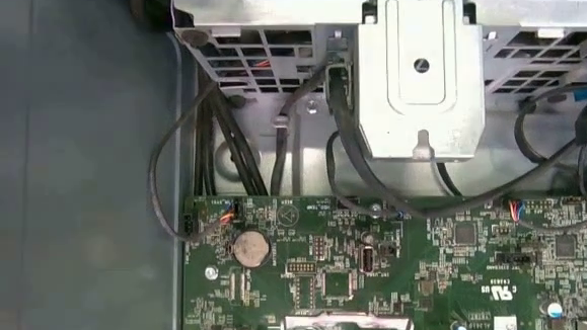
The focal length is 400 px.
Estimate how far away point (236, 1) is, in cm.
15.8
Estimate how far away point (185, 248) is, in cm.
23.3
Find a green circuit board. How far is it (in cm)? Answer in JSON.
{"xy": [473, 271], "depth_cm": 23.0}
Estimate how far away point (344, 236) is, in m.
0.23
